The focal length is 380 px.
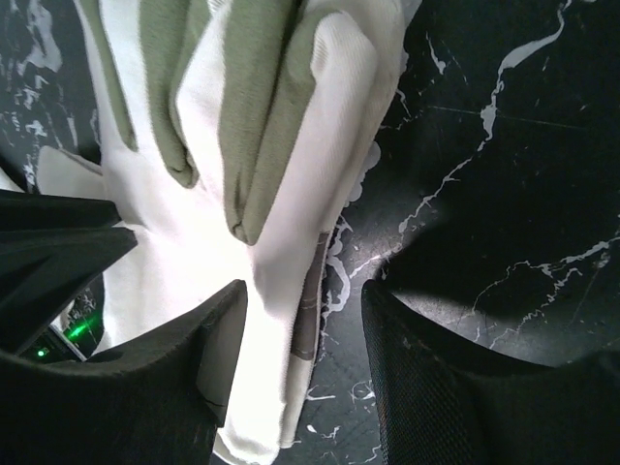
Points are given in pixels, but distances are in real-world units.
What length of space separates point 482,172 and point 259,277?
0.285ft

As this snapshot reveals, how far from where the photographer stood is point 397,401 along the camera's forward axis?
0.288ft

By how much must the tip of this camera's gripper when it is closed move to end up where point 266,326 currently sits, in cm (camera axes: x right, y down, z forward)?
(-1.6, 1.9, 1.4)

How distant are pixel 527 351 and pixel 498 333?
11 mm

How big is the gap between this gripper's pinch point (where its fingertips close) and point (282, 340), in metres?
0.03

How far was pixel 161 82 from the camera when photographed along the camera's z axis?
0.417 feet

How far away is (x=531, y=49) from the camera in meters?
0.10

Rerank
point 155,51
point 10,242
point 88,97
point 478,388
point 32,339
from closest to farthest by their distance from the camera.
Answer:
point 478,388, point 155,51, point 10,242, point 32,339, point 88,97

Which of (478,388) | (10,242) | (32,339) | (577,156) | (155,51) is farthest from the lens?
(32,339)

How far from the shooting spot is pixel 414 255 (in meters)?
0.14

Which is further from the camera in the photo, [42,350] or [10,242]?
[42,350]

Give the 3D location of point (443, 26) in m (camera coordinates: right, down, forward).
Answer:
(0.036, -0.058, 0.103)

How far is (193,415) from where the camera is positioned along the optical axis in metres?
0.08

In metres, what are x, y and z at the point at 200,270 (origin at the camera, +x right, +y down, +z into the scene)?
(-0.055, 0.017, 0.189)

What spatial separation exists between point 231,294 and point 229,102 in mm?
60

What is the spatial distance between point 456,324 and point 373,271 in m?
0.04

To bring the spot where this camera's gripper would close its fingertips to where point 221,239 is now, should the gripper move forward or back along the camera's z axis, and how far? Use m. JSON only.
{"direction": "forward", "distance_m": 0.019}

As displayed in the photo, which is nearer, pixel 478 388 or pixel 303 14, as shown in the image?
pixel 478 388

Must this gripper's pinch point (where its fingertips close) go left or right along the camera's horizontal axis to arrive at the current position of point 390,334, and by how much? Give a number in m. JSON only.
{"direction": "right", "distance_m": 0.023}

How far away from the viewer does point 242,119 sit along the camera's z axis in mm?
117

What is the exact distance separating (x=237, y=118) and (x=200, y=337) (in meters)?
0.07

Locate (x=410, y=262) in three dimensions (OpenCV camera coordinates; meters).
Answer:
(0.036, 0.009, 0.139)

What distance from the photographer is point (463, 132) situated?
11.2 cm

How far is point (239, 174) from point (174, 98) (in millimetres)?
32

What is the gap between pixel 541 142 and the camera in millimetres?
103

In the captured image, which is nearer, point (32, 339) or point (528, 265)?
point (528, 265)

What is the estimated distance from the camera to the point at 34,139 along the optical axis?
0.801ft
